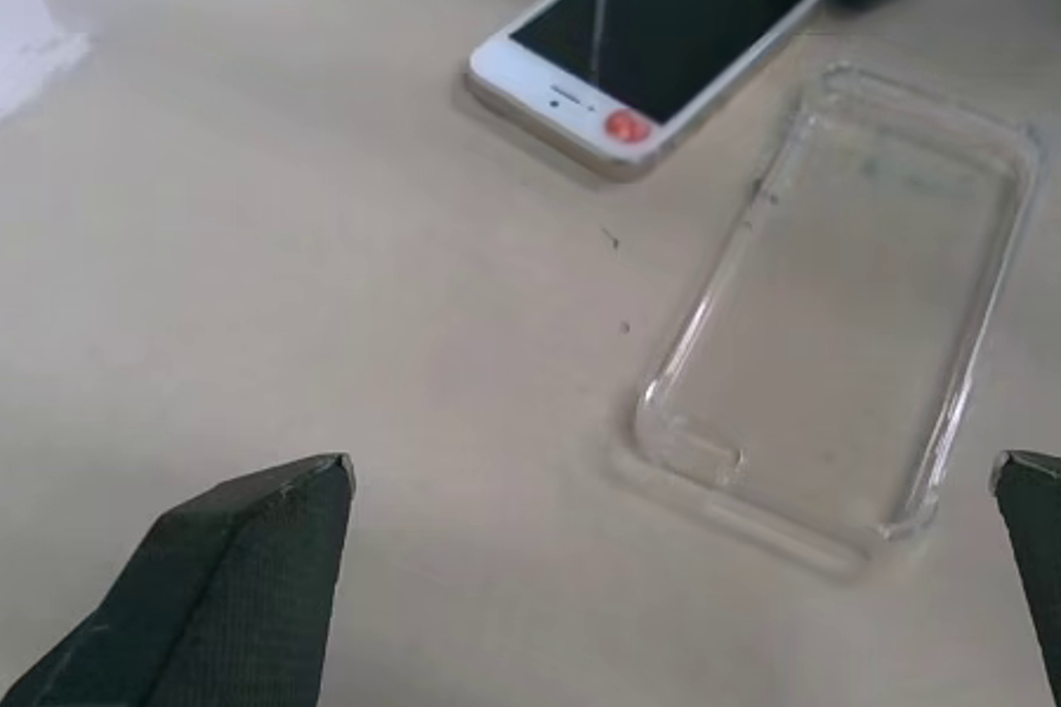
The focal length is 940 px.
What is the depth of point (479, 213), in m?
0.202
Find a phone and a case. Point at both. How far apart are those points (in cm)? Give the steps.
Phone: at (623, 60), depth ≈ 22.8 cm
Case: at (800, 413), depth ≈ 18.2 cm
Gap across the image ≈ 9.5 cm
Depth gap = 22.8 - 18.2 = 4.6 cm
Straight-line distance = √(gap across the image² + depth gap²) = √(9.5² + 4.6²) = 10.6 cm
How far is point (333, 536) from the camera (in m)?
0.098
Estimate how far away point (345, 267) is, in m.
0.192
